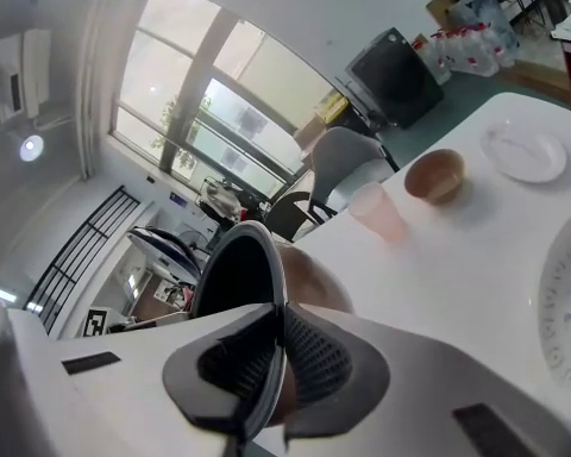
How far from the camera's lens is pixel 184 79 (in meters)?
2.293

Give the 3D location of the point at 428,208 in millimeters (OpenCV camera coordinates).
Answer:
(271, -34, 290)

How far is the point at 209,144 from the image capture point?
10.757ft

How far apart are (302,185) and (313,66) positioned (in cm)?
198.5

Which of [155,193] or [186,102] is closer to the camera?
[186,102]

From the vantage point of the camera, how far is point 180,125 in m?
2.930

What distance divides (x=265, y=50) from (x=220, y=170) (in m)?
2.450

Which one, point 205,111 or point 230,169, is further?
point 230,169

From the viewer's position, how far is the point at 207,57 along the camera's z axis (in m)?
2.049

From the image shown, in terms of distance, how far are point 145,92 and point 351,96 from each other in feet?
12.588

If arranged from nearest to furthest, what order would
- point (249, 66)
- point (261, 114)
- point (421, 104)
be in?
point (421, 104) < point (249, 66) < point (261, 114)

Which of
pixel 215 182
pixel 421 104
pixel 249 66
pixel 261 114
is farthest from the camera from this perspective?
pixel 215 182

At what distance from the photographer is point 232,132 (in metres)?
3.048

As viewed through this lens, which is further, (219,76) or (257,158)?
(257,158)

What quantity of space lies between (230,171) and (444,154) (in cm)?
393.5

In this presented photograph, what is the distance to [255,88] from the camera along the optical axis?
243.7cm

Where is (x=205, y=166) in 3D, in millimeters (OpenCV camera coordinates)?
(-1757, -1353, 3608)

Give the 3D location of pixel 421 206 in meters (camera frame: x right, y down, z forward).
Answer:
(0.267, -0.040, 0.305)

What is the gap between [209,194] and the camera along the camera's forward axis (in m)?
3.550

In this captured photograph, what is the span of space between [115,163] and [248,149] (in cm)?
359.6

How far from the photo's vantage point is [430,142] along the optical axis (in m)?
1.230

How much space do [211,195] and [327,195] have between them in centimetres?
312.1

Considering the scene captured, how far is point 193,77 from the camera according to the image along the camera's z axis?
2283mm
